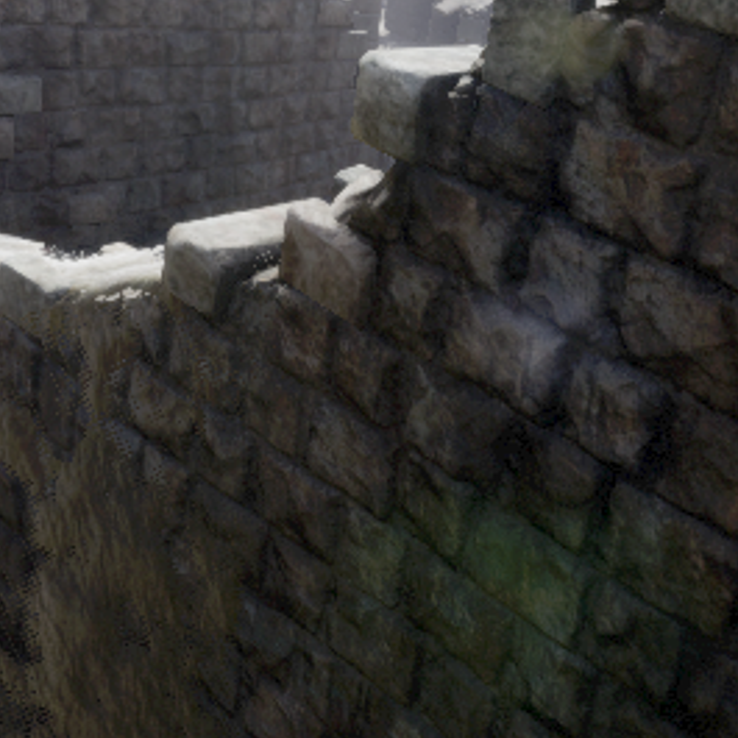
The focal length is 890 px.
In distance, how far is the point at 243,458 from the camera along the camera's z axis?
15.8 ft

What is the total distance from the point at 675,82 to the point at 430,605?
2562 mm

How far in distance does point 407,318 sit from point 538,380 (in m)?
0.67

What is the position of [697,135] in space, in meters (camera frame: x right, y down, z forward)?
(1.04, -0.73, 2.63)

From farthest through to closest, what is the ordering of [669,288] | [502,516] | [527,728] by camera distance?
[527,728] → [502,516] → [669,288]

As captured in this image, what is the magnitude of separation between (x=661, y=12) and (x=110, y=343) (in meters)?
3.69

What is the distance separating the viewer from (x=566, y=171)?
9.92 feet

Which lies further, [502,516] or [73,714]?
[73,714]

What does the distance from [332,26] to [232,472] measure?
315 inches

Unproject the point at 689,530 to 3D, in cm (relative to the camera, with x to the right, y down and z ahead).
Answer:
(112, 56, 314)

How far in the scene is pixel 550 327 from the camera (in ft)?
10.8

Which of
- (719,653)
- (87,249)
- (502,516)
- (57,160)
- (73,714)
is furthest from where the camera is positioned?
(87,249)

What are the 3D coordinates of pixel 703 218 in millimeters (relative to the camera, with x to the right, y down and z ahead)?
(1070, -469, 2712)

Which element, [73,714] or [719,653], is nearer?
[719,653]

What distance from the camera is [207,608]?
530cm

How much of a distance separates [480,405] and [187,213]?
26.3 feet

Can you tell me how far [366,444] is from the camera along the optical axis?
166 inches

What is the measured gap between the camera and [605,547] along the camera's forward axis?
11.2 ft

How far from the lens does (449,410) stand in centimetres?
378

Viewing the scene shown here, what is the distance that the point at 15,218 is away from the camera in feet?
31.1

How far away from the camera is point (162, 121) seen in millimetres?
10137

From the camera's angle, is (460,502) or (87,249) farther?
(87,249)

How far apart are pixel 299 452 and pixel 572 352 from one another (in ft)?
5.57
